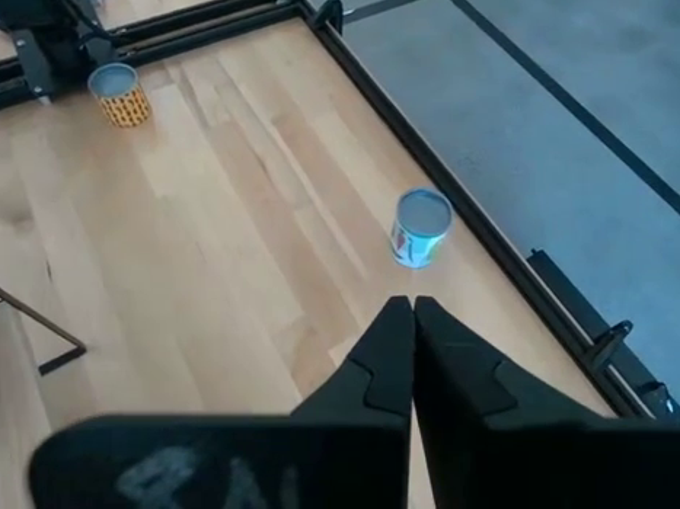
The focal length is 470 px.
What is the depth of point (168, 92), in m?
0.706
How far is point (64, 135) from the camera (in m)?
0.655
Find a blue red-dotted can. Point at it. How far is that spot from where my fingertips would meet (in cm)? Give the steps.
Where the fingertips would meet: pixel (402, 326), depth ~ 10.9 cm
Blue red-dotted can: pixel (425, 211), depth ~ 54.1 cm
Ahead = object depth - fingertip depth = 54.1 - 10.9 = 43.2 cm
Right of the fingertips ~ 6.8 cm
Down from the fingertips ~ -5.8 cm
Distance = sqrt(ahead**2 + right**2 + down**2) = sqrt(43.2**2 + 6.8**2 + (-5.8)**2) = 44.1 cm
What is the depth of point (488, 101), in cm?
196.1
